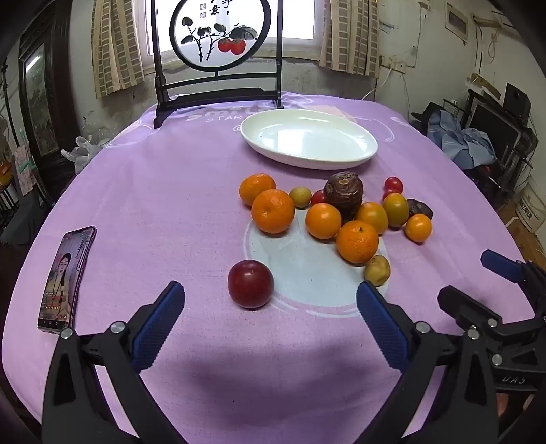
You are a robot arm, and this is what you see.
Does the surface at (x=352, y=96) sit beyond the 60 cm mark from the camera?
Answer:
yes
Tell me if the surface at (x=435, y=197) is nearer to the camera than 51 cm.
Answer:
yes
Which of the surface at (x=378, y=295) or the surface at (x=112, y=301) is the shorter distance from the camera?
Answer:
Pretty sure it's the surface at (x=378, y=295).
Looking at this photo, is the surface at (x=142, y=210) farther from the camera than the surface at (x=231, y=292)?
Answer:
yes
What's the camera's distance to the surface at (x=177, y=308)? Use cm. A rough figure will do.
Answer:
That's 10 cm.
